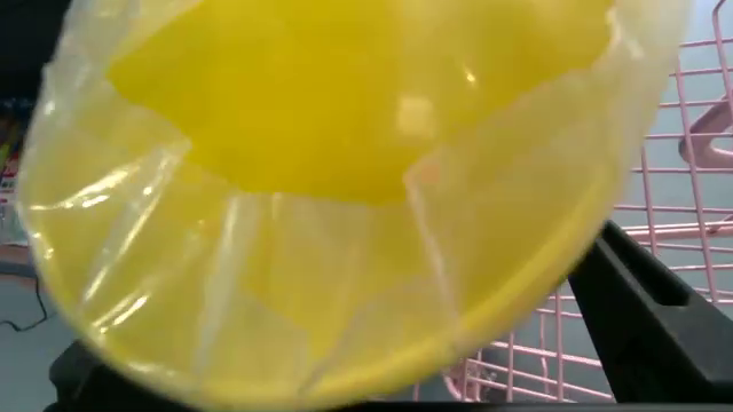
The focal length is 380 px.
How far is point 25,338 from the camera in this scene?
132.1cm

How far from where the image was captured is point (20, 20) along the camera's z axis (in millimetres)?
535
